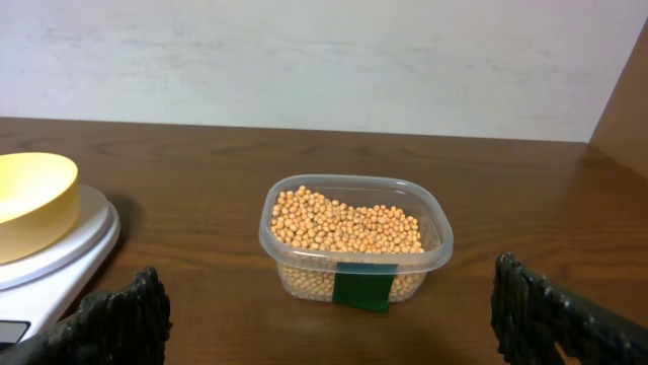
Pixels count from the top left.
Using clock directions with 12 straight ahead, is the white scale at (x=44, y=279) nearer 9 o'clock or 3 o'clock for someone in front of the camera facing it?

3 o'clock

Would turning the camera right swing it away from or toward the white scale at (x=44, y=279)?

Away from

